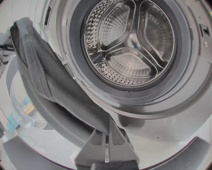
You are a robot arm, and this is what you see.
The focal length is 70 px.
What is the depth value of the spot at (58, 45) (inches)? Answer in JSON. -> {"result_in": 8.3}
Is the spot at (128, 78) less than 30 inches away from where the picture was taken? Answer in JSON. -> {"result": true}
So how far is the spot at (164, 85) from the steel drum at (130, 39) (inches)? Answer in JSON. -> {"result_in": 12.7}
